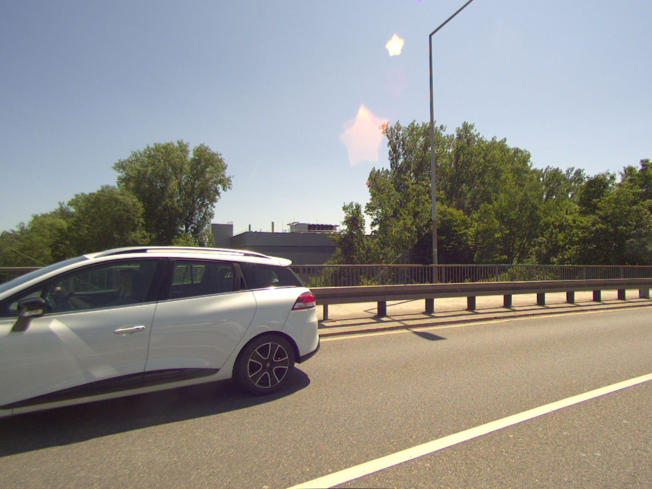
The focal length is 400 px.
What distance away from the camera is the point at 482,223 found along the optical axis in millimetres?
44943

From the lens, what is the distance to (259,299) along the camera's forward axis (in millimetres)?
4174

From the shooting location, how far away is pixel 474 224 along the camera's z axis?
43446 mm

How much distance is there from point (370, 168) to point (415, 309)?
68.4 meters

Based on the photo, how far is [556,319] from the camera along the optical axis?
852 centimetres

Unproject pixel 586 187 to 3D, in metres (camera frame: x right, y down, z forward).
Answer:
(20.79, -4.40, 30.91)

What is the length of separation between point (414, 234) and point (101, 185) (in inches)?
2388

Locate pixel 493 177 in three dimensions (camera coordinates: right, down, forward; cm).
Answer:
(2912, -1119, 6801)

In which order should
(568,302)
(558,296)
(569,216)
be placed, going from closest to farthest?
1. (568,302)
2. (558,296)
3. (569,216)

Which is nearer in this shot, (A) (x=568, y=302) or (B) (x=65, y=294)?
(B) (x=65, y=294)

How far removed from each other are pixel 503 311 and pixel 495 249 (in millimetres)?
36610

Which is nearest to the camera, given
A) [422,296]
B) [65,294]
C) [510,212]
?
[65,294]

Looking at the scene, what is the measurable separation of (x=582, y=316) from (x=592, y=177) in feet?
89.5

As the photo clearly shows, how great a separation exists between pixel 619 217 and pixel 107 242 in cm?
7628

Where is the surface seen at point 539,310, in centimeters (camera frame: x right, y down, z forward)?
(524, 156, 955)

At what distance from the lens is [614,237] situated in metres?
31.5

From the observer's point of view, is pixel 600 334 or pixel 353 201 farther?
pixel 353 201

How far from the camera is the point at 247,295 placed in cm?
412

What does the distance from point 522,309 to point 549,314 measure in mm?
625

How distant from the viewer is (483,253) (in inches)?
1966

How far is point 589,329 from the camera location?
288 inches

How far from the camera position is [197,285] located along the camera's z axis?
395 cm

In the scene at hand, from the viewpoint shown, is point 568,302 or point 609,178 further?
point 609,178
